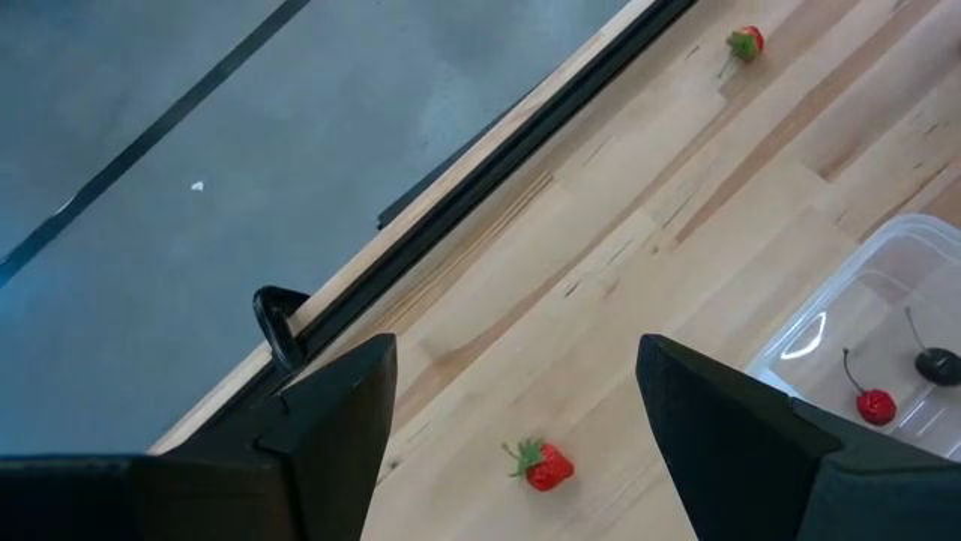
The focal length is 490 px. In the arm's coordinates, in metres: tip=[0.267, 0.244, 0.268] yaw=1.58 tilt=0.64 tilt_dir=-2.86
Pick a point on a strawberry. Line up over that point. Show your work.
Strawberry: pixel (545, 465)
Spot straight below the gripper: (571, 391)
Error right in the image ≈ -0.020 m
Error up in the image ≈ -0.052 m
Image right, in the arm's axes = (cos(yaw), sin(yaw)) = (cos(1.58), sin(1.58)) = (-0.009, 1.000)
Image up, in the arm's axes = (-sin(yaw), cos(yaw)) = (-1.000, -0.009)
Move = error right × image right + error up × image up = -0.020 × (-0.009, 1.000) + (-0.052) × (-1.000, -0.009) = (0.052, -0.020) m
Target = tip + move = (0.267, 0.244) + (0.052, -0.020) = (0.319, 0.224) m
Length of the move = √(0.052² + (-0.020)²) = 0.056 m
Lined up to begin with (within 0.02 m)? 0.056 ≥ 0.02, so no
